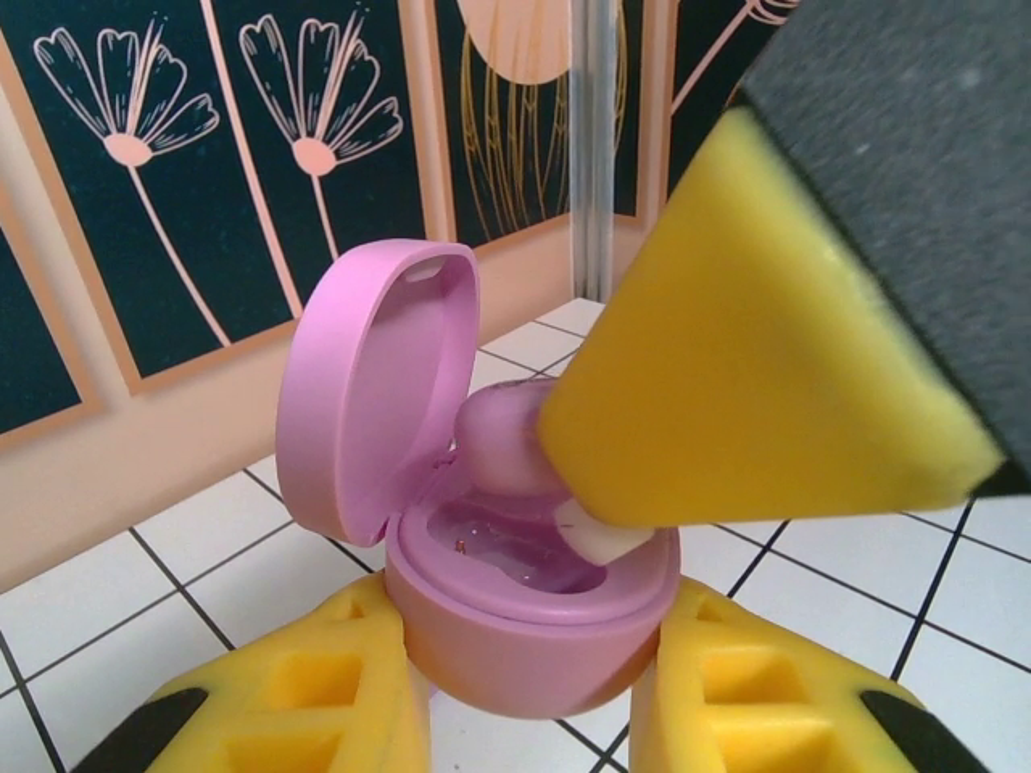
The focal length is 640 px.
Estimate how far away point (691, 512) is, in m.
0.06
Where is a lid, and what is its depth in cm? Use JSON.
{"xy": [377, 374], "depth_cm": 9.4}
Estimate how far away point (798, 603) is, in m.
0.42
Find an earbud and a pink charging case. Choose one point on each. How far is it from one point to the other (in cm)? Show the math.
Earbud: pixel (495, 425), depth ≈ 7.4 cm
Pink charging case: pixel (521, 628), depth ≈ 6.9 cm
Gap across the image ≈ 2.2 cm
Depth gap = 7.4 - 6.9 = 0.5 cm
Distance = √(gap across the image² + depth gap²) = √(2.2² + 0.5²) = 2.3 cm
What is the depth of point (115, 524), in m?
0.52
